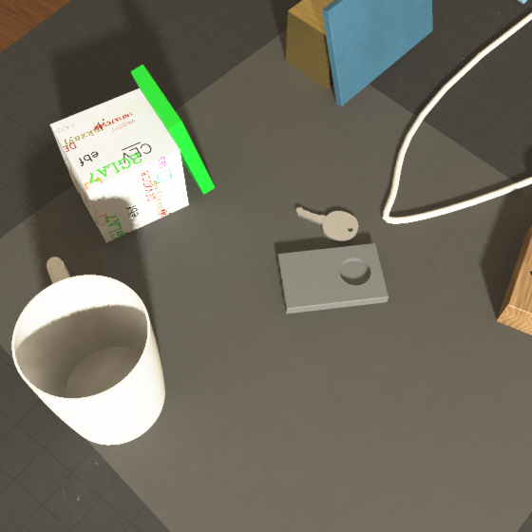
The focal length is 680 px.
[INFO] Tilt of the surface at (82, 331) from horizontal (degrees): 87°
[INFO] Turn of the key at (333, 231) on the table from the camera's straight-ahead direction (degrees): 56°
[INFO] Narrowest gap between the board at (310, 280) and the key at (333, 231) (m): 0.007 metres
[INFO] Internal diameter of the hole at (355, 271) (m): 0.023 metres
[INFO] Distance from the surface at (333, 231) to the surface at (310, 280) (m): 0.050 metres
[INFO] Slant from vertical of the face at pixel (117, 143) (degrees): 90°
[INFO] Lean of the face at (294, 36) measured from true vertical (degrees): 0°
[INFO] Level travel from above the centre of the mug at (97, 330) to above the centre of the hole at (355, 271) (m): 0.192 metres
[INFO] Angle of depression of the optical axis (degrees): 60°
